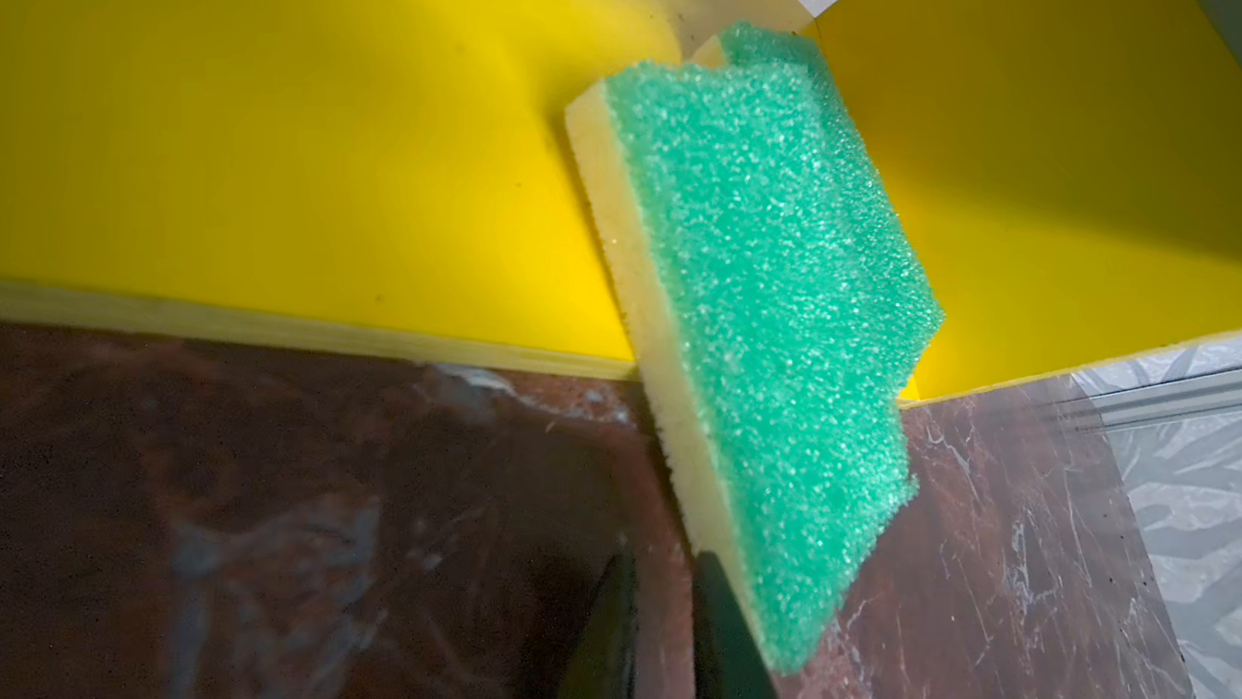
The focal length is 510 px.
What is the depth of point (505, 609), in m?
0.087
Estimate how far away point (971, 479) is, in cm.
25.4
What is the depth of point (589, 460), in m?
0.108
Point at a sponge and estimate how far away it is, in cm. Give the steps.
Location: (780, 308)
Edge pixels: (708, 68), (857, 568)
Apparent size = sqrt((857 - 708)^2 + (568 - 68)^2) = 522 px
Actual size ≈ 11.0 cm
Depth = focal length * actual size / apparent size = 510 * 11.0 / 522 = 10.7 cm
